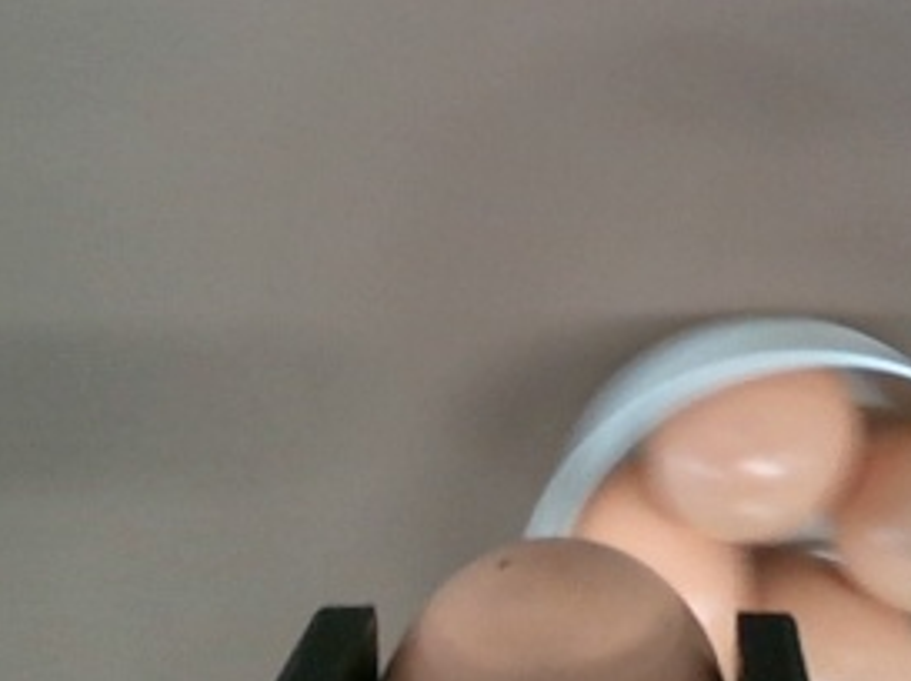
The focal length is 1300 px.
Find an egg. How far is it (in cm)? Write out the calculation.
Position in the image: (752, 459)
Opposite edges: (658, 500), (858, 425)
Span in the image = √((858 - 658)² + (500 - 425)²) = 214 px
True span ≈ 4.5 cm
Distance from the camera = focal length × true span / span in the image = 1300 × 4.5 / 214 = 27.3 cm
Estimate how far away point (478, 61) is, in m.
0.281
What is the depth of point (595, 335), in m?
0.304
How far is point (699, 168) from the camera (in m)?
0.293
